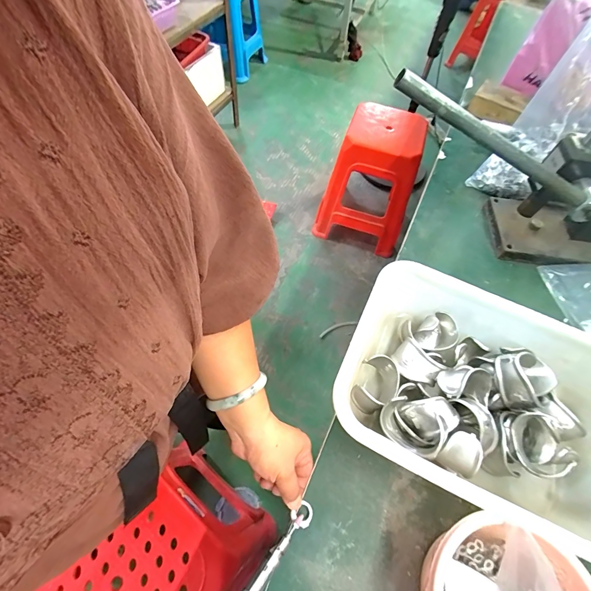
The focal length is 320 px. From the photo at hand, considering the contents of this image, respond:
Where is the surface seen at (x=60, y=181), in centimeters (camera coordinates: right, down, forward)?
(-9.3, -4.5, 12.8)

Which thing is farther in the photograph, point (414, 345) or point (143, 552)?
point (143, 552)

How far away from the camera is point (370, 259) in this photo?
1480mm

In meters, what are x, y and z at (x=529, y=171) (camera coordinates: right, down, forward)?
(0.297, -0.158, 0.410)

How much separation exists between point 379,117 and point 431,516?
1305 millimetres

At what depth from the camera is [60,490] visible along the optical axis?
154 mm

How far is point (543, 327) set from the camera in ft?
1.38

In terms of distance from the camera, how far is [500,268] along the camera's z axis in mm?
560

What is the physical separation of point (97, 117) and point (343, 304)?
123.9 centimetres

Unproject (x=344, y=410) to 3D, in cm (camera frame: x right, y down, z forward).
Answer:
(5.1, 12.0, 33.8)

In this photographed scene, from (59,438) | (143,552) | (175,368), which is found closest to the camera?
(59,438)

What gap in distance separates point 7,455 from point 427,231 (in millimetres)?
614

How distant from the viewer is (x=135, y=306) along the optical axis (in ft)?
0.53

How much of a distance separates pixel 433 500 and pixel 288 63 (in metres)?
2.65

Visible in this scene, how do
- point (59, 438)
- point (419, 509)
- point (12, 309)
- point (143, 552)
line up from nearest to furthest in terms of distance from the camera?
1. point (12, 309)
2. point (59, 438)
3. point (419, 509)
4. point (143, 552)

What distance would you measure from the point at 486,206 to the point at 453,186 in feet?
0.24

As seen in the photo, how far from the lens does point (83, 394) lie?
0.15 meters

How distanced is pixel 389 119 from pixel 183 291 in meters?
1.31

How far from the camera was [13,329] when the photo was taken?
12.7cm

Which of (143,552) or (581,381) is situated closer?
(581,381)

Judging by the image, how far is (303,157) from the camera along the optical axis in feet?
5.86

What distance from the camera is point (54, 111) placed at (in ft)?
0.40

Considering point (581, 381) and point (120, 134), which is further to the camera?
point (581, 381)
